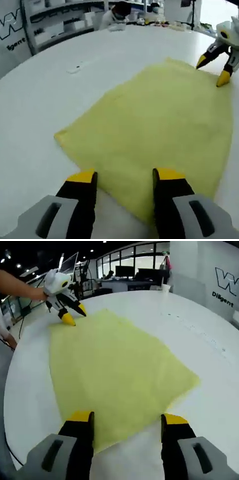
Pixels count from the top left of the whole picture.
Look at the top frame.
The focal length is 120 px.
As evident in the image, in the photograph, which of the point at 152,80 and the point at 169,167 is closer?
the point at 169,167

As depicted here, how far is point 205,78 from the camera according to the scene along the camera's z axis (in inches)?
9.62

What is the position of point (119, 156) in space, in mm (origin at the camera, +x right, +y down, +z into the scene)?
(-1, 44, 139)

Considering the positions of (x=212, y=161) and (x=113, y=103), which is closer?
(x=212, y=161)

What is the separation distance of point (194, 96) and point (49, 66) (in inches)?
18.29

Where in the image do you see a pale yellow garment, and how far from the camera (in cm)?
(160, 121), 16.8 cm

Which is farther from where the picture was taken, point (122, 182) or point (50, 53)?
point (50, 53)

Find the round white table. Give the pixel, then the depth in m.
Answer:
[25, 126], 0.183 m

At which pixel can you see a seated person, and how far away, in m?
(121,11), 1.012 m

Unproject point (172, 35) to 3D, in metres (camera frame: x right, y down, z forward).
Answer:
(0.364, -0.578, 0.622)

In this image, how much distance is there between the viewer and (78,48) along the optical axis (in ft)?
1.533

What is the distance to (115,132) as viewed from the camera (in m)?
0.162

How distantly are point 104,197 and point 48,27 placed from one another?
2.308 metres

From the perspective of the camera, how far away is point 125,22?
4.073 ft

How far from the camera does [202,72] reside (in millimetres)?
260

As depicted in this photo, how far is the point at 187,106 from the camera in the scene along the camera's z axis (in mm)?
185

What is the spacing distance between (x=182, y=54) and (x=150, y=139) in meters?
0.397

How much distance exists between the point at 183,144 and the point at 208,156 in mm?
44

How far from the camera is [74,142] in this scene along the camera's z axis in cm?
15.5

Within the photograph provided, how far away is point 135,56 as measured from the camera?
1.094 ft
